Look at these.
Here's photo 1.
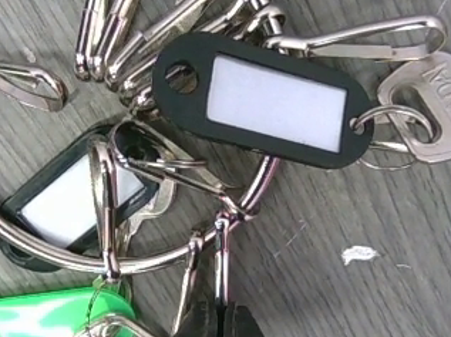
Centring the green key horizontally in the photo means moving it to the right.
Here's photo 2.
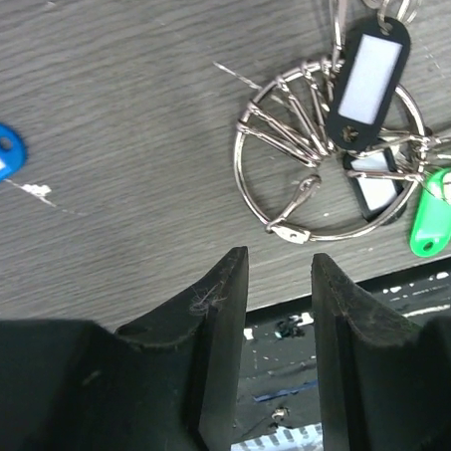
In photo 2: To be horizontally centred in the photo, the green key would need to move left.
